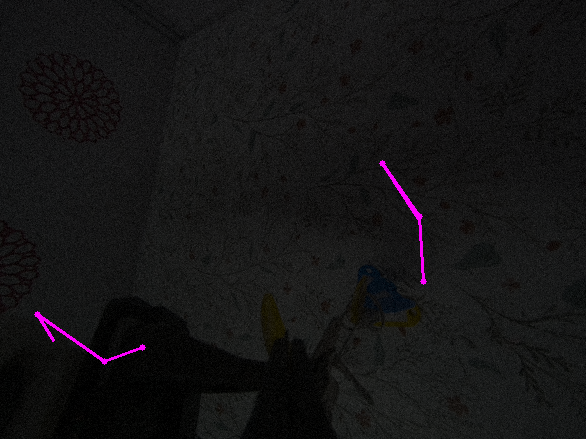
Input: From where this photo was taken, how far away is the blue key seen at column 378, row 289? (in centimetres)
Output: 24.1 centimeters from the camera.
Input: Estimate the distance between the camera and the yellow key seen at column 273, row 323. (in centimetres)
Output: 11.5 centimeters or so.
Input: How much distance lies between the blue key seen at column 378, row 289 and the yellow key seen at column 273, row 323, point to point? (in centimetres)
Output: Best guess: 15.7 centimeters.
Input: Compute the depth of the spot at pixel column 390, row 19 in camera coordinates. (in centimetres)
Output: Roughly 27.6 centimeters from the viewpoint.
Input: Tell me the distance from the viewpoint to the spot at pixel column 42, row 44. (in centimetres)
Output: Roughly 47.3 centimeters.
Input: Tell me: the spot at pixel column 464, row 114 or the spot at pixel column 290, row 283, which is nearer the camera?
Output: The spot at pixel column 464, row 114 is nearer.
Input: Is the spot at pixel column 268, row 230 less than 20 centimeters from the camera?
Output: No
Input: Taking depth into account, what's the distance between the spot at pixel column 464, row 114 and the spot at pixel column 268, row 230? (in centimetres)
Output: ~25.5 centimeters
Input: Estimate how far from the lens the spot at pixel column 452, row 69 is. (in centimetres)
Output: That's 23.3 centimeters.
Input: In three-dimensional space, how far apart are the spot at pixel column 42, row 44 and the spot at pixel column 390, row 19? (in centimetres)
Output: ~65.0 centimeters
